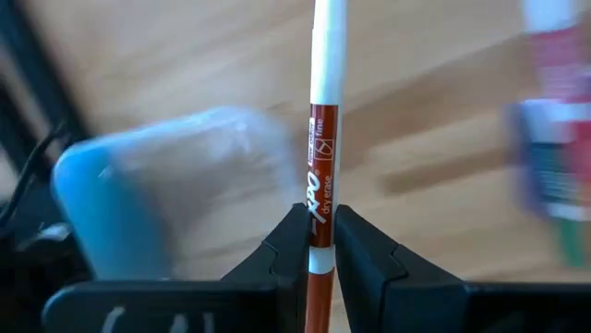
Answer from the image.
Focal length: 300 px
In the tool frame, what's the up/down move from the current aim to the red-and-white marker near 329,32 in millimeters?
Jog 63 millimetres up.

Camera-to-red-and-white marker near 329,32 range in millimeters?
Looks like 87 millimetres.

